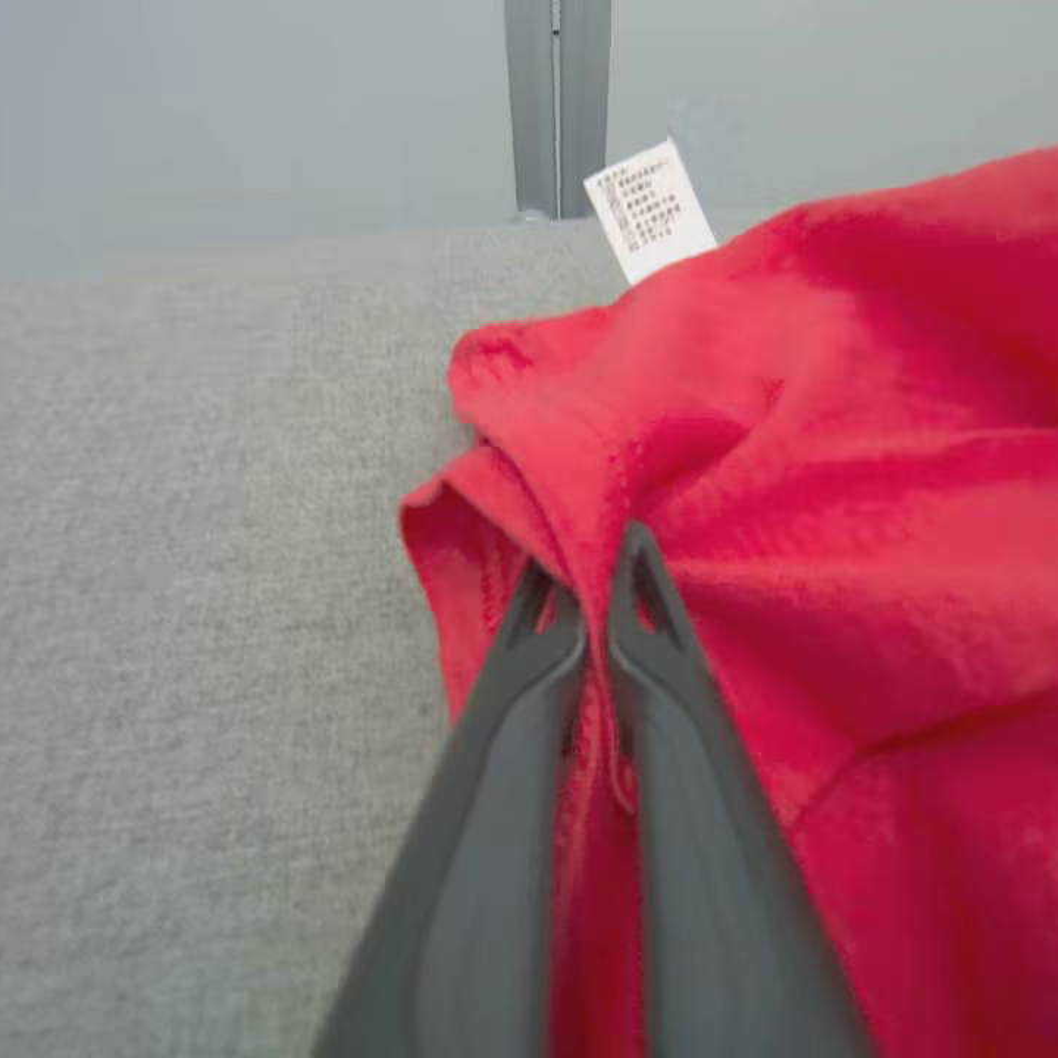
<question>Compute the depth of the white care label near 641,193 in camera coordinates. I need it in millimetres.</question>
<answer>~187 millimetres</answer>
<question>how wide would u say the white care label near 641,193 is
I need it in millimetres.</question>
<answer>~26 millimetres</answer>
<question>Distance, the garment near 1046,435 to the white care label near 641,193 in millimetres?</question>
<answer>~112 millimetres</answer>
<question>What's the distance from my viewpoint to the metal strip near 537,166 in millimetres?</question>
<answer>~564 millimetres</answer>
